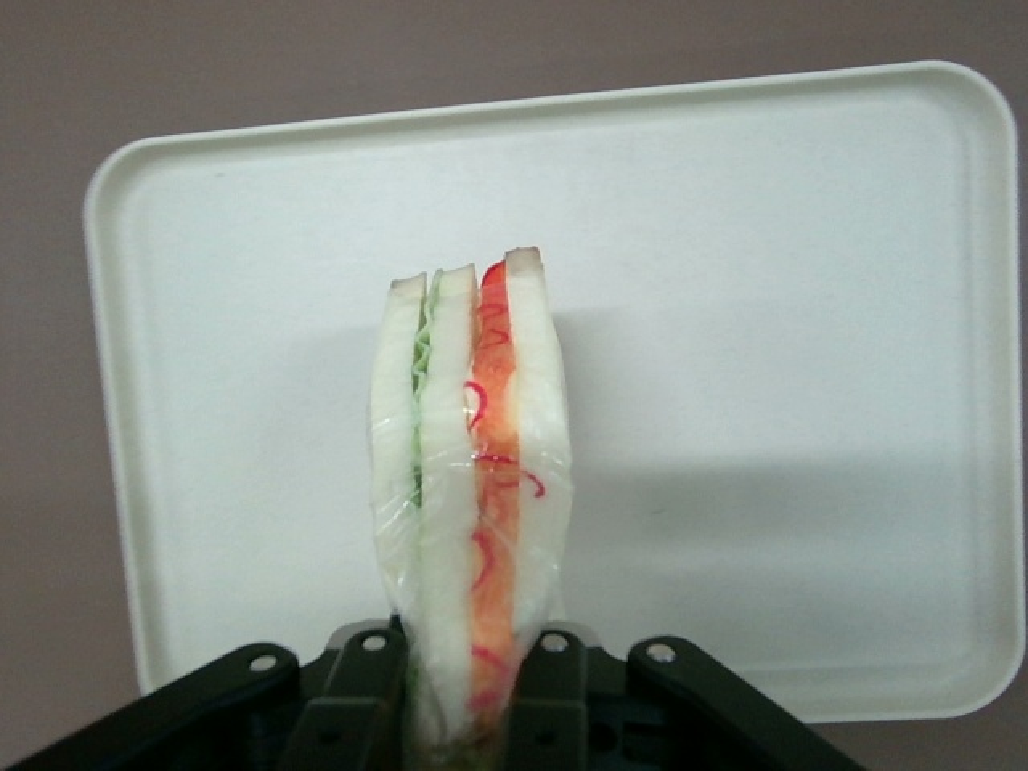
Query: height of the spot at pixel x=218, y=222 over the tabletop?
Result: 0.0 cm.
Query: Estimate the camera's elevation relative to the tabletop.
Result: 26.9 cm.
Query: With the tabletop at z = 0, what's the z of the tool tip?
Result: 11.0 cm.
